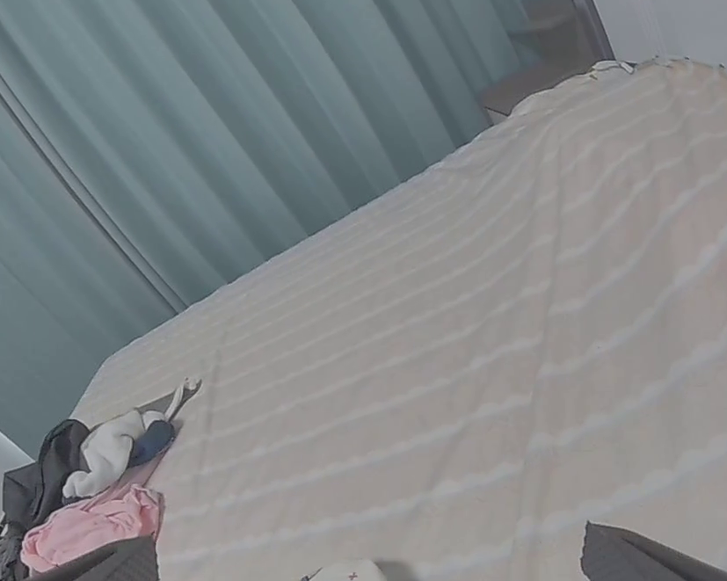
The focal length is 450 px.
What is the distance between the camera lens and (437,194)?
105.2cm

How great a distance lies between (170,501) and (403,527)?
0.44 metres

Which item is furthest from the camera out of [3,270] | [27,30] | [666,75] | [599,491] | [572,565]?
[3,270]

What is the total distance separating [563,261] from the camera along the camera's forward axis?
1.812 ft

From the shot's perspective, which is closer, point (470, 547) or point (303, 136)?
point (470, 547)

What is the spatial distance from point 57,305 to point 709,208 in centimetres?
216.8

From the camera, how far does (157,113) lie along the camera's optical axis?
1.42 metres

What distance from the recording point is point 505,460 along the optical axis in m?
0.41

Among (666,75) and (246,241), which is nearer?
(666,75)

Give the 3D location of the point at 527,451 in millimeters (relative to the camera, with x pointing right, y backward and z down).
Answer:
(156, -403, 151)

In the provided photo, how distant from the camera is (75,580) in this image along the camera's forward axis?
60mm

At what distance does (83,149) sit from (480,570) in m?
1.75

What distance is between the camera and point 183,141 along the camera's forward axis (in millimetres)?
1470

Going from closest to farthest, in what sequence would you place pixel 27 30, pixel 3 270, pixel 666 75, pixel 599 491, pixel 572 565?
pixel 572 565 < pixel 599 491 < pixel 666 75 < pixel 27 30 < pixel 3 270

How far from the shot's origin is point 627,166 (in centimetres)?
54.5

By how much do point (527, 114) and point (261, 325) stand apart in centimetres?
84.1

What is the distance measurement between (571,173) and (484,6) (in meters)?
1.07

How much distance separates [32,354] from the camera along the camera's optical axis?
1.87 m

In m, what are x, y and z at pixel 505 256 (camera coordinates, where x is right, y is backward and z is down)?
(0.213, -0.671, -0.052)

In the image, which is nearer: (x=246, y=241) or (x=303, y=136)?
(x=303, y=136)

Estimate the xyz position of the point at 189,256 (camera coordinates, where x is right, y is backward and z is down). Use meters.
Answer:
(-0.666, -1.680, -0.134)

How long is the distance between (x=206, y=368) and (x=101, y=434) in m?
0.31

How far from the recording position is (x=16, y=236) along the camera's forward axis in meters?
1.59
